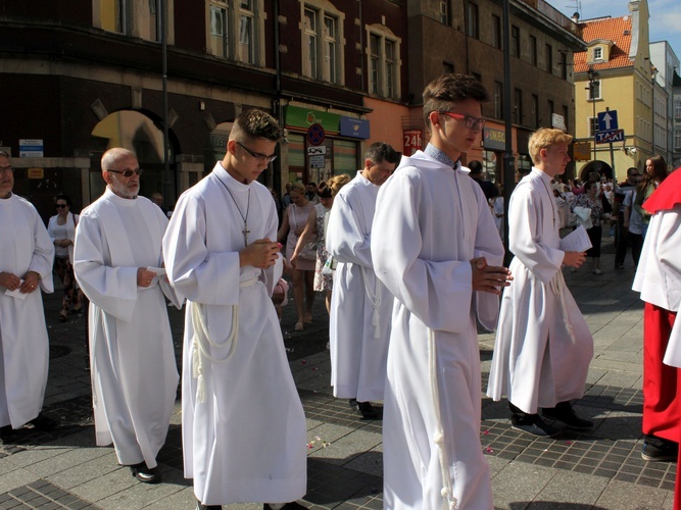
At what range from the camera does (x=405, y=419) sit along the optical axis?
302 centimetres

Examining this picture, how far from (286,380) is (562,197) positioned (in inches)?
653

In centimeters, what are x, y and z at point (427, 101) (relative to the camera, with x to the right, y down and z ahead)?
(39, -69, 309)

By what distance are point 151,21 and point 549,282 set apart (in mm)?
15584

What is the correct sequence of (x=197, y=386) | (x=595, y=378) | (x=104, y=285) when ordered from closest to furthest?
(x=197, y=386), (x=104, y=285), (x=595, y=378)

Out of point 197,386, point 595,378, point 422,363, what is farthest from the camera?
point 595,378

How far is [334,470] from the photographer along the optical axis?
4203 mm

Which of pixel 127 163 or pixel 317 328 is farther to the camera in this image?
pixel 317 328

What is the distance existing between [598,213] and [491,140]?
2067 cm

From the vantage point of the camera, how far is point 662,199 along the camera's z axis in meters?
3.99

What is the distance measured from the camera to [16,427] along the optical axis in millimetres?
4912

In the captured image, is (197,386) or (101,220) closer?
(197,386)

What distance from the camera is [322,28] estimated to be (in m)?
23.4

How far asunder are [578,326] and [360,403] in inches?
66.8

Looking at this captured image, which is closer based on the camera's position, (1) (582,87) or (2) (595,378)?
(2) (595,378)

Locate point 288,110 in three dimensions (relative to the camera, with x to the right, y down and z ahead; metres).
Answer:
(-1.66, -4.59, 21.83)

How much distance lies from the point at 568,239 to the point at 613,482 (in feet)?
5.42

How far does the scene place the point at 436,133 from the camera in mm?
3085

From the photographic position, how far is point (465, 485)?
2856mm

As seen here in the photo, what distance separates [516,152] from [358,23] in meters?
14.7

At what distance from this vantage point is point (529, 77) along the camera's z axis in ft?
124

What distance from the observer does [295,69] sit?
2227cm

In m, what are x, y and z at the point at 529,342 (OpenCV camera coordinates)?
(1.31, 0.61, 4.80)
